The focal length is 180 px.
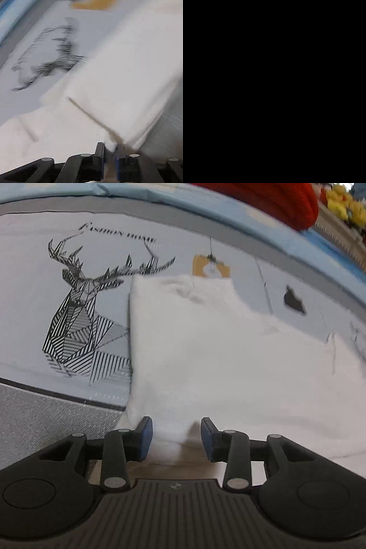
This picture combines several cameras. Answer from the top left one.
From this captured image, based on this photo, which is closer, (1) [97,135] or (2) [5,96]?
(1) [97,135]

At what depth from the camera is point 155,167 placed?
78 millimetres

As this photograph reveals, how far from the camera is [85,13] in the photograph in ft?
1.070

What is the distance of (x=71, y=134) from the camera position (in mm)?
177

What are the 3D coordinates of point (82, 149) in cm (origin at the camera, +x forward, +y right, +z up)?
(16.1, -0.9, -5.4)

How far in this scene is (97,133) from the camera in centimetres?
16.2

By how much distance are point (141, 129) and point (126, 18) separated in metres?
0.187

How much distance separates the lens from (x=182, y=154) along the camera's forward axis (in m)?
0.136

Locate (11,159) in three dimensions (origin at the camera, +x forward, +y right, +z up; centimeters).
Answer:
(20.9, -11.0, -8.8)

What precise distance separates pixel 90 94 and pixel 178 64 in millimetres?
104

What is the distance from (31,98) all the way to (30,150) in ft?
0.339

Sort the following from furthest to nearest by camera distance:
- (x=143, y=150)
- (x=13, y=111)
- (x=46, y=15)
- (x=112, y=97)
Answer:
(x=46, y=15) → (x=13, y=111) → (x=112, y=97) → (x=143, y=150)

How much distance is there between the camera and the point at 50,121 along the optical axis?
0.648ft

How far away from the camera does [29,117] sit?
23.2 cm

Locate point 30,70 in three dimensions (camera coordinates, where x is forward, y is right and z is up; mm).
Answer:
(319, -115, 40)

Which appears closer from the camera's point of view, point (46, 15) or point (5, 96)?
point (5, 96)

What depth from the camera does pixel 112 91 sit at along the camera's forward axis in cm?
18.4

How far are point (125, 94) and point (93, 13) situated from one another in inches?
8.16

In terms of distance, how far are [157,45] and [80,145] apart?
5.80 inches

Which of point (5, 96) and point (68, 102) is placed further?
point (5, 96)

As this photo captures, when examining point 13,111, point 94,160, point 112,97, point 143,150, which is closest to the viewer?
point 94,160

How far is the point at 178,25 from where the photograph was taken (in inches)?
8.01

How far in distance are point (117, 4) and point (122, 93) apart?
0.200 m
